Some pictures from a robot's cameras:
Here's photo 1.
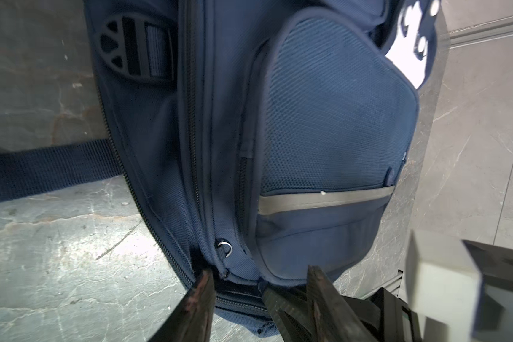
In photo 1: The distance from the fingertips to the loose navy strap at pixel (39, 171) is 5.5 inches.
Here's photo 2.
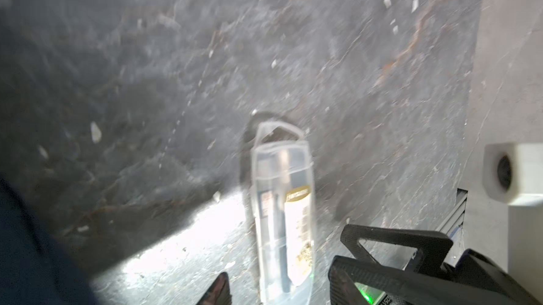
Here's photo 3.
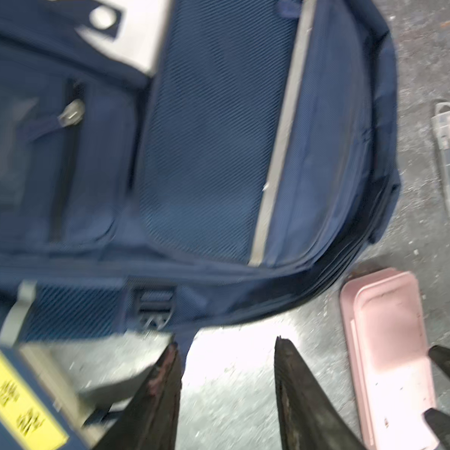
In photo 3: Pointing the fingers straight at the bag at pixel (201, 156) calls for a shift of 0.8 inches left and 1.5 inches up.
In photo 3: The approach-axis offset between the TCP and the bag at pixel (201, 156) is 5.5 inches.
